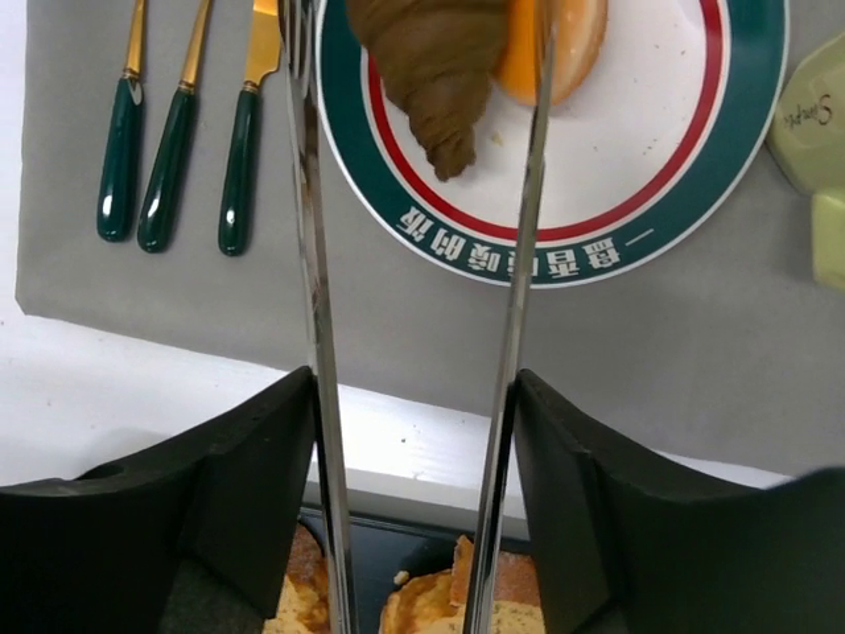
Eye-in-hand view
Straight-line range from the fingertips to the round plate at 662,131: 17.2 cm.
